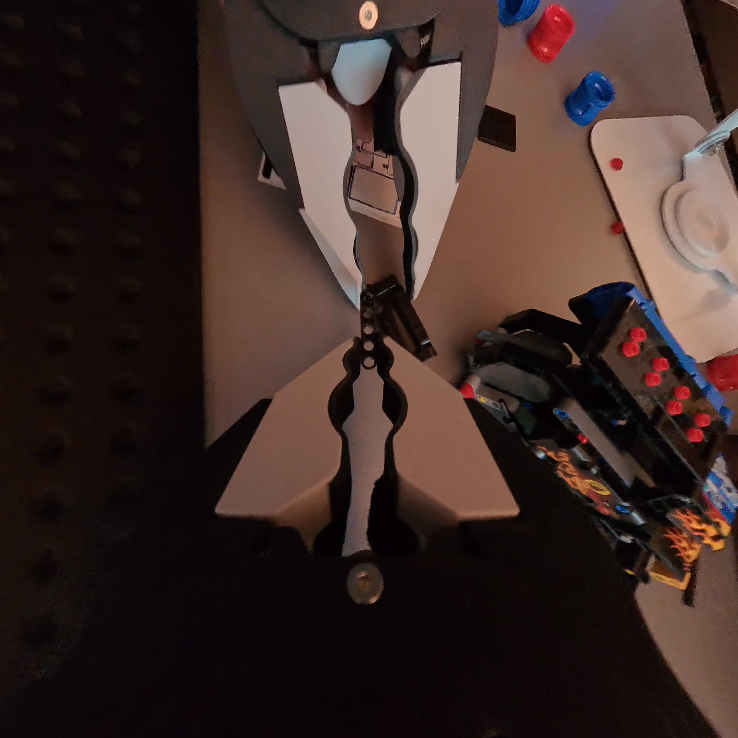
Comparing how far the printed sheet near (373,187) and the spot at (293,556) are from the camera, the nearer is the spot at (293,556).
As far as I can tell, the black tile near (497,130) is 24.1 cm from the camera.
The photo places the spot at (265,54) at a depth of 10.5 cm.
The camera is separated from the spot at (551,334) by 15.5 cm.
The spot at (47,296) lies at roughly 12.9 cm from the camera.
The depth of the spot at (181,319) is 14.8 cm.
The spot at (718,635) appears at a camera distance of 21.8 cm.
